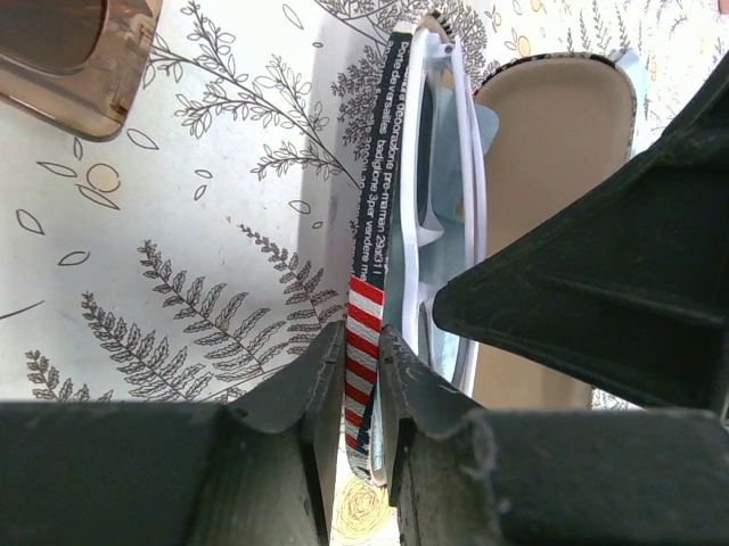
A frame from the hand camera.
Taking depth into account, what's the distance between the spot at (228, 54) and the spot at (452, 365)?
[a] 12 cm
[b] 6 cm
[a] 12 cm
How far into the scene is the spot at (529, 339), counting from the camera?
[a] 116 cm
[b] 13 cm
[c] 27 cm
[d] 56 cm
[b] 13 cm
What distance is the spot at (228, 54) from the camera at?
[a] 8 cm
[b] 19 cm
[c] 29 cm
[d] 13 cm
[d] 13 cm
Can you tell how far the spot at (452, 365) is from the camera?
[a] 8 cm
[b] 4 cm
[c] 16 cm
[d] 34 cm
[c] 16 cm
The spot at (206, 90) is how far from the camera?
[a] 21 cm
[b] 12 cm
[b] 12 cm
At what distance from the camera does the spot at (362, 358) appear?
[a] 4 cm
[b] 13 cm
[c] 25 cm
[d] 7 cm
[b] 13 cm
